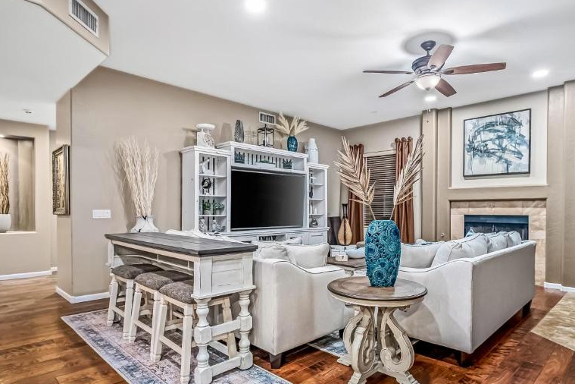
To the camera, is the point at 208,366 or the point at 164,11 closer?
the point at 208,366

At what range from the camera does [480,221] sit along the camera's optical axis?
551cm

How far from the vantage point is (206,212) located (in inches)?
193

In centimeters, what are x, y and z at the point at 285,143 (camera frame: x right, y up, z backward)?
(-1, 88, -638)

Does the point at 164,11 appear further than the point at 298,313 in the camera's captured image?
Yes

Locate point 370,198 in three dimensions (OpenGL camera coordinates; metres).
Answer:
(0.50, -0.04, -2.07)

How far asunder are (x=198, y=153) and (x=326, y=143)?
333cm

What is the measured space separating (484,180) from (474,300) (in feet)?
12.4

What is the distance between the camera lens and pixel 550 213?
476cm

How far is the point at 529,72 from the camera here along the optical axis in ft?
14.0

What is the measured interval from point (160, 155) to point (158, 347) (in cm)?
292

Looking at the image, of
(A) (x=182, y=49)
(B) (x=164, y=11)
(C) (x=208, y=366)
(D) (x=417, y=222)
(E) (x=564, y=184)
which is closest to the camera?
(C) (x=208, y=366)

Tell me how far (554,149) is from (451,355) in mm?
3811

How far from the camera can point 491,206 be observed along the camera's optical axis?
17.5 feet

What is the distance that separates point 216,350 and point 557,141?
5.15 metres

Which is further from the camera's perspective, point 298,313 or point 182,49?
point 182,49

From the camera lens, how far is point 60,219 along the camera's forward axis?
4641 mm

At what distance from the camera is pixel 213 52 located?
12.8ft

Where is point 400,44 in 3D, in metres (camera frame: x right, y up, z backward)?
(1.18, 1.52, -3.60)

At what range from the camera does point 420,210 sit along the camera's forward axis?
6216 mm

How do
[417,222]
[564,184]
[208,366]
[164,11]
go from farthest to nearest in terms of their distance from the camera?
[417,222] → [564,184] → [164,11] → [208,366]

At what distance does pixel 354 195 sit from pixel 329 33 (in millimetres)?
4258

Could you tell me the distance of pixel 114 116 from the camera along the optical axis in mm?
4506
